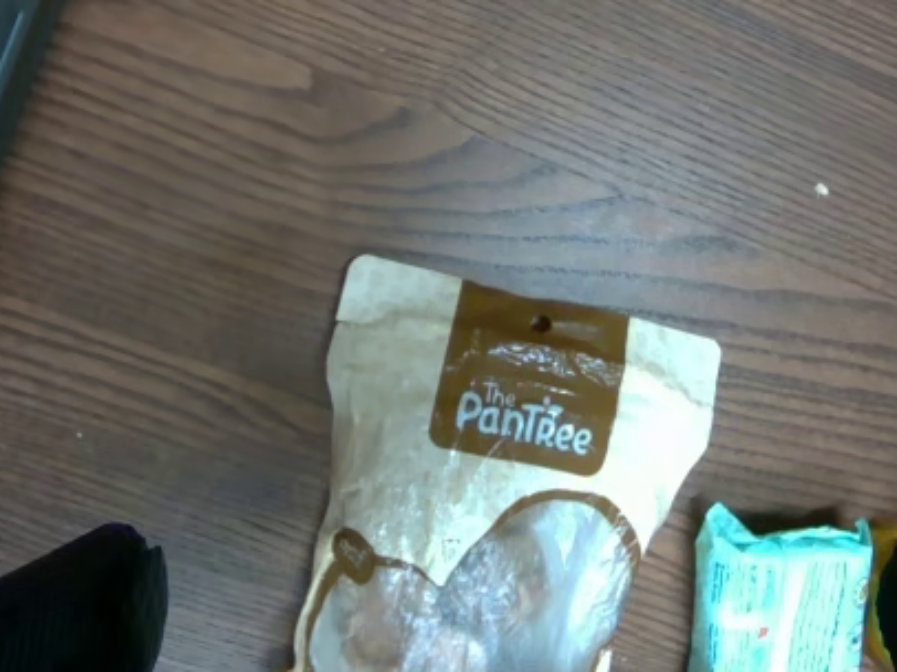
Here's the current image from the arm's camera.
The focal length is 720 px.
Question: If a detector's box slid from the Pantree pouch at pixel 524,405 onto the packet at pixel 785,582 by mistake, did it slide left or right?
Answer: right

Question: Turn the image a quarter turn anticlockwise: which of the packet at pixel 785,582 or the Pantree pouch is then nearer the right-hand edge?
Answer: the packet

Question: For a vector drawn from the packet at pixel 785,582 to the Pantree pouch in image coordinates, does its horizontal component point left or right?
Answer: left

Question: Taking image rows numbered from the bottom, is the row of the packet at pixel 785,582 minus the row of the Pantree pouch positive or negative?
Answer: negative

